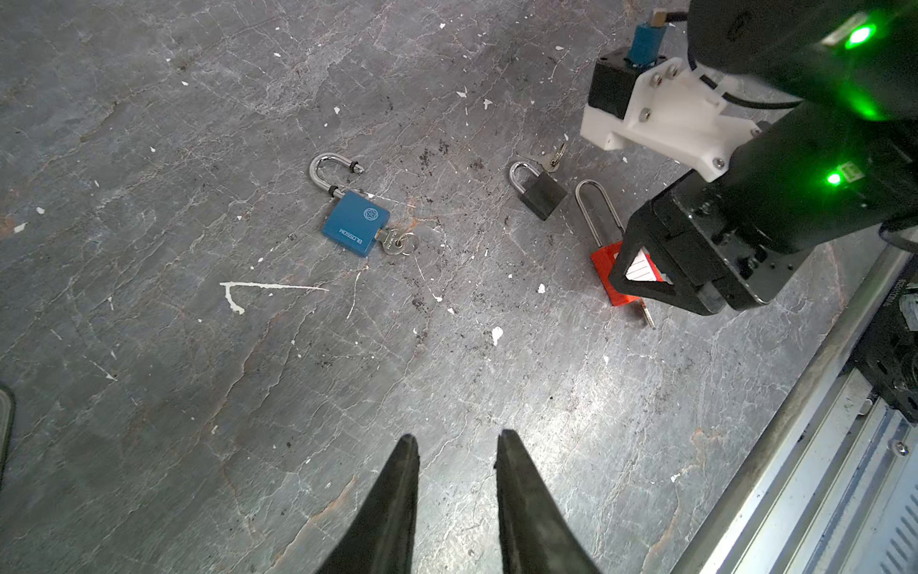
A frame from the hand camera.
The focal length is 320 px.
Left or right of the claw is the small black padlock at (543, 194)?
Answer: Right.
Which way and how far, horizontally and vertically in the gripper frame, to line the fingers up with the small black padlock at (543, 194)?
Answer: 75 mm to the right; 21 mm up.
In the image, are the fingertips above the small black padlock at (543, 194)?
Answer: No.
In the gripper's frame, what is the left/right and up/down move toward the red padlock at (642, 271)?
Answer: 142 mm to the right; 21 mm down.
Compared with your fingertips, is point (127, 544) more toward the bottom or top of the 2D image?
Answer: Bottom.
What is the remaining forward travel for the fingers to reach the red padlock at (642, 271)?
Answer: 154 mm.
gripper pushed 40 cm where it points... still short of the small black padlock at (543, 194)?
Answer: No.
